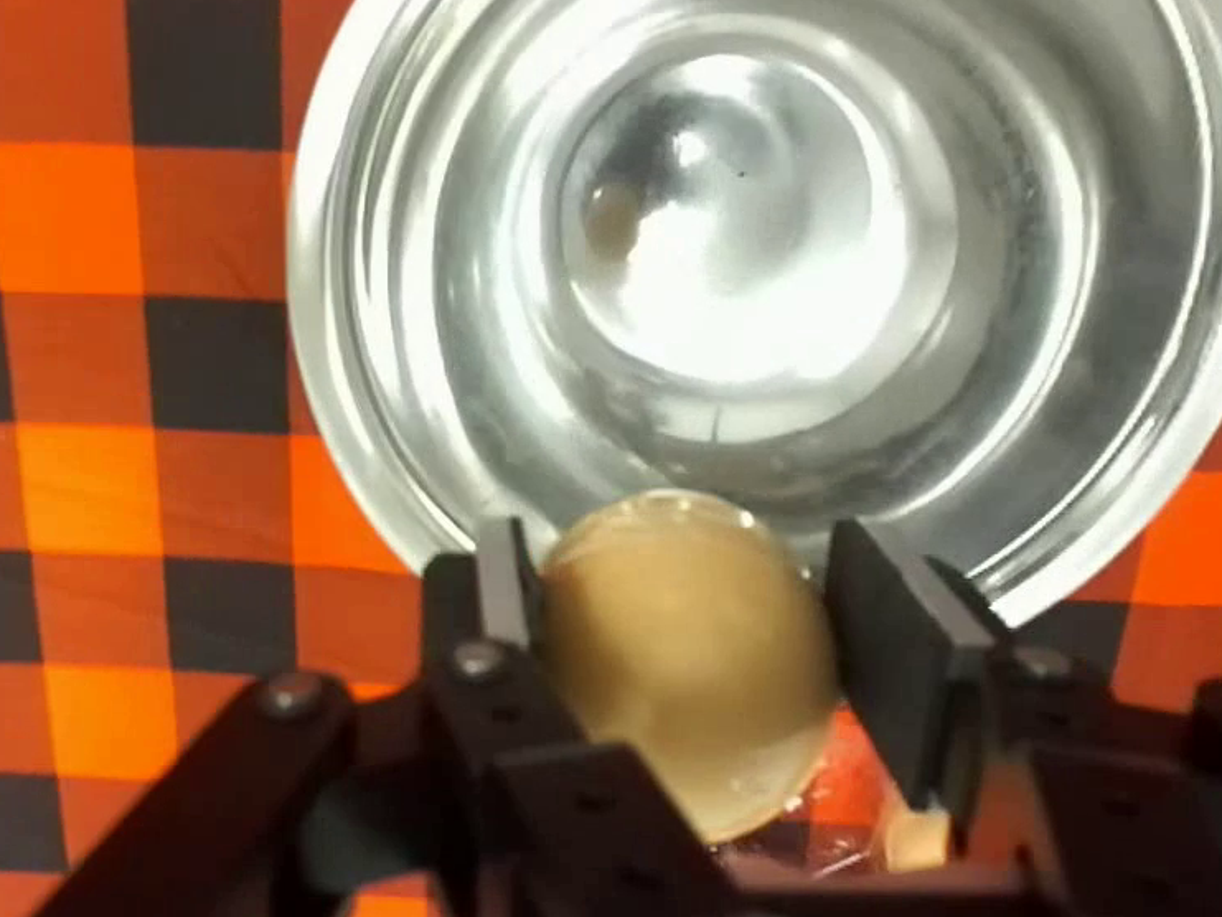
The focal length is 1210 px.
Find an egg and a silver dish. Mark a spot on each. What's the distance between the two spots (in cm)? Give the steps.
Egg: pixel (691, 662), depth ≈ 14.7 cm
Silver dish: pixel (751, 297), depth ≈ 32.0 cm
Gap in the image plane ≈ 8.4 cm
Depth gap = 32.0 - 14.7 = 17.3 cm
Straight-line distance = sqrt(gap in the image plane^2 + depth gap^2) = sqrt(8.4^2 + 17.3^2) = 19.2 cm
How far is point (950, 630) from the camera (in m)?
0.136
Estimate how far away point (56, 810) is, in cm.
40.4
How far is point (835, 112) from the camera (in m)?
0.299
